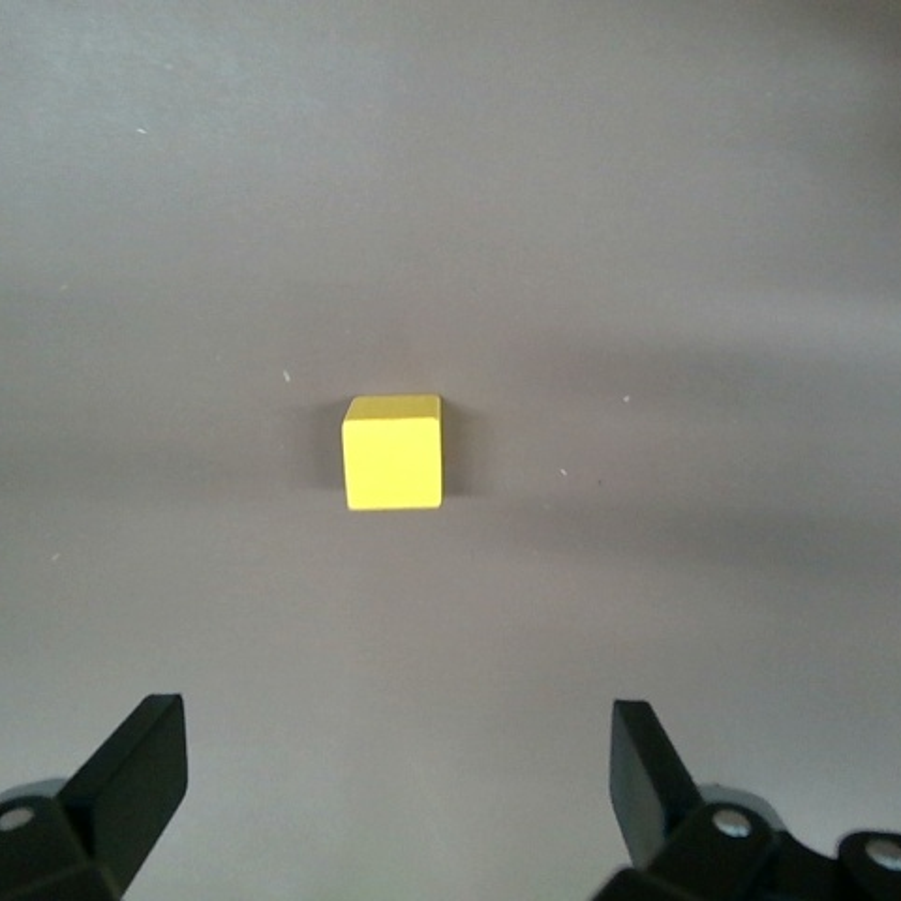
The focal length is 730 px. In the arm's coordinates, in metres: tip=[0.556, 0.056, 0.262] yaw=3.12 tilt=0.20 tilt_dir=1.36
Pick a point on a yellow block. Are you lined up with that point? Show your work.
Yellow block: pixel (393, 432)
Spot straight below the gripper: (446, 415)
Error right in the picture ≈ -0.025 m
Error up in the picture ≈ 0.003 m
Picture right, in the arm's axes = (cos(yaw), sin(yaw)) = (cos(3.12), sin(3.12)) = (-1.000, 0.022)
Picture up, in the arm's axes = (-sin(yaw), cos(yaw)) = (-0.022, -1.000)
Move = error right * picture right + error up * picture up = -0.025 * (-1.000, 0.022) + 0.003 * (-0.022, -1.000) = (0.025, -0.004) m
Target = tip + move = (0.556, 0.056) + (0.025, -0.004) = (0.581, 0.052) m
Distance to move = sqrt(0.025^2 + (-0.004)^2) = 0.025 m
Lined up (within 0.02 m)? 0.025 >= 0.02, so no
